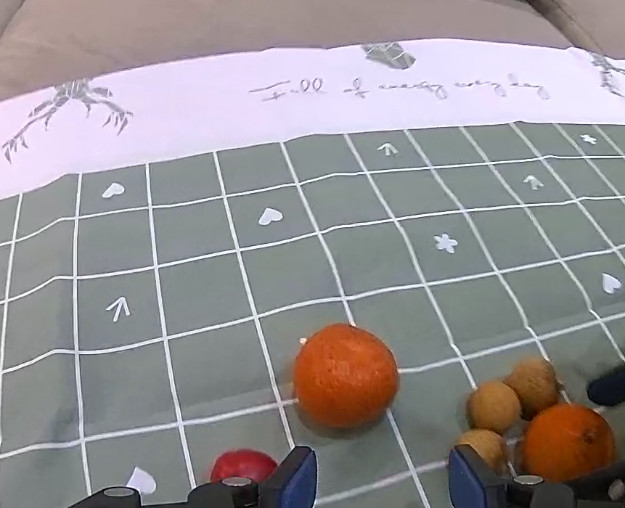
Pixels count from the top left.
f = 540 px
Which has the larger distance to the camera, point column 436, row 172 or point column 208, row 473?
Point column 436, row 172 is further away.
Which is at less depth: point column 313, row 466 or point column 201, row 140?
Point column 313, row 466, it seems.
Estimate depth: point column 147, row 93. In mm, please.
The depth is 422 millimeters.
